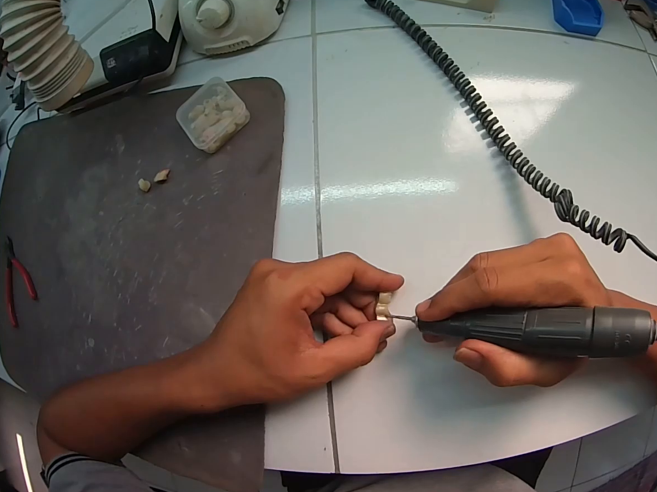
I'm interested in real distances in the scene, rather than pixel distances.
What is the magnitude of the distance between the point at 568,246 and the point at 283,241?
201 millimetres

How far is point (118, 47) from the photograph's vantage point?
24.4cm

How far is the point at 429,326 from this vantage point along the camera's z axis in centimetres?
20.0

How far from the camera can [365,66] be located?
0.883 ft

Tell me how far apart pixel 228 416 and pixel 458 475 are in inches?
10.43

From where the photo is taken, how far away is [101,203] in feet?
0.98

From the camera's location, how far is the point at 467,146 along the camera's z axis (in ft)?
0.81

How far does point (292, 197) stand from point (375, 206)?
0.07 m

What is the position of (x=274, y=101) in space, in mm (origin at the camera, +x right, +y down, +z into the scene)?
(-49, -124, 274)

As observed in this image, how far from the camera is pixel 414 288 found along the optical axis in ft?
0.80

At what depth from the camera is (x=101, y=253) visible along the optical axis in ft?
0.97

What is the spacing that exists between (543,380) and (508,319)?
47mm

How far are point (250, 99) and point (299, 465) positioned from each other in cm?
32.7

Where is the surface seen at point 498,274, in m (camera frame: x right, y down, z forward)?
(0.090, 0.016, 0.165)

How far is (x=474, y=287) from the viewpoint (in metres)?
0.17

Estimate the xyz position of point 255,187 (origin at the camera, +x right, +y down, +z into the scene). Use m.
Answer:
(-0.060, -0.047, 0.272)

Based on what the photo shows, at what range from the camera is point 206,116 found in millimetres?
276
